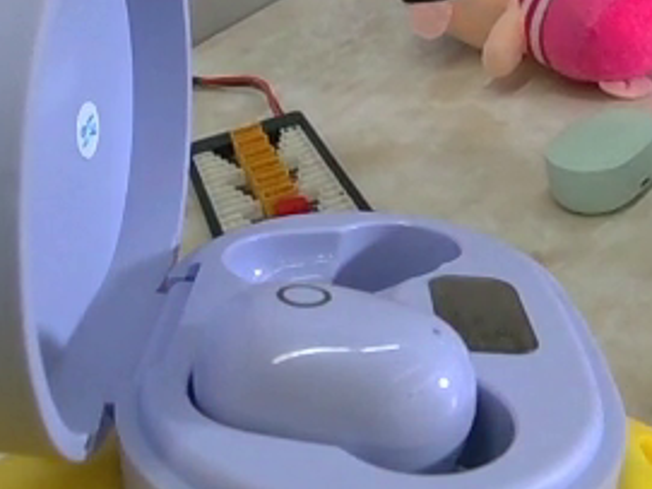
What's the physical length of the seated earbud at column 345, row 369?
21 millimeters
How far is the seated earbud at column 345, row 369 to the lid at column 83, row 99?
43 millimeters
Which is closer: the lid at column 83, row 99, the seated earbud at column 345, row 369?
The seated earbud
